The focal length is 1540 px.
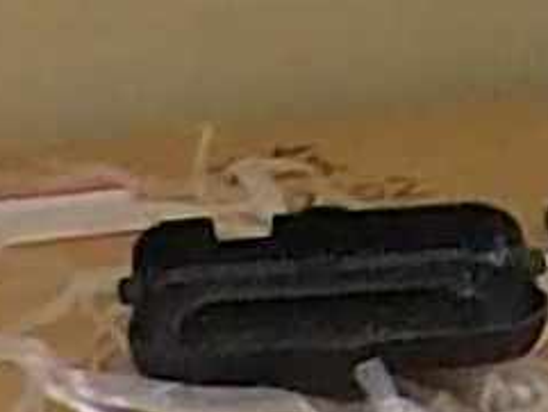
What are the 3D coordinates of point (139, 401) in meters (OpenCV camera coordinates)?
(-0.033, 0.049, 0.388)

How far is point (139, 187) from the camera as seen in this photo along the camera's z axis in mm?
524

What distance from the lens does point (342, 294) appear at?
43.2 cm

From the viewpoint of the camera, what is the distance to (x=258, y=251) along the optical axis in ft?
1.424

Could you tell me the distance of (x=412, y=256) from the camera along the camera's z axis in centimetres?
43.4

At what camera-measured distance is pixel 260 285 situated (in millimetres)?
431

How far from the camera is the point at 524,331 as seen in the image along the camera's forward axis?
41.5 cm

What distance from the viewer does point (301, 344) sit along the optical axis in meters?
0.418

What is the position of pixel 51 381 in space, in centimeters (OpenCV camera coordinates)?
(-5.6, 4.4, 39.7)

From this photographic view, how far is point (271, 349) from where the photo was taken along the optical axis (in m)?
0.415

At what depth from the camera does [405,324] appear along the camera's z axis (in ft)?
1.400

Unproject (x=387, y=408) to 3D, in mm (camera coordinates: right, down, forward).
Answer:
(28, 49, 374)
